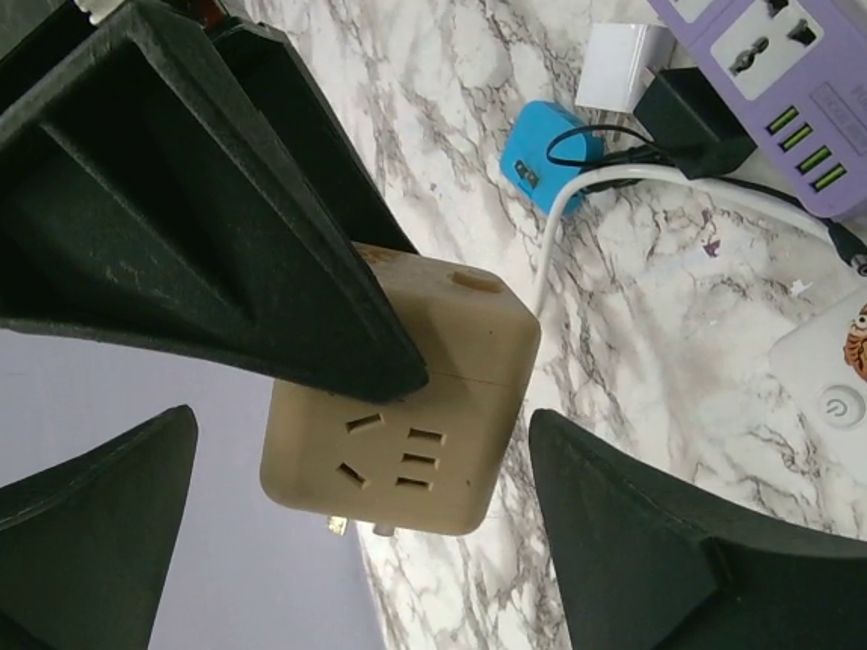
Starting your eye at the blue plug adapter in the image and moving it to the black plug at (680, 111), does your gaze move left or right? right
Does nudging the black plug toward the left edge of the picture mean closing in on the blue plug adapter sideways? yes
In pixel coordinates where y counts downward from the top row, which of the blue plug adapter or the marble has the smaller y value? the blue plug adapter
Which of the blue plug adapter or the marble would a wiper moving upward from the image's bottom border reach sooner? the marble
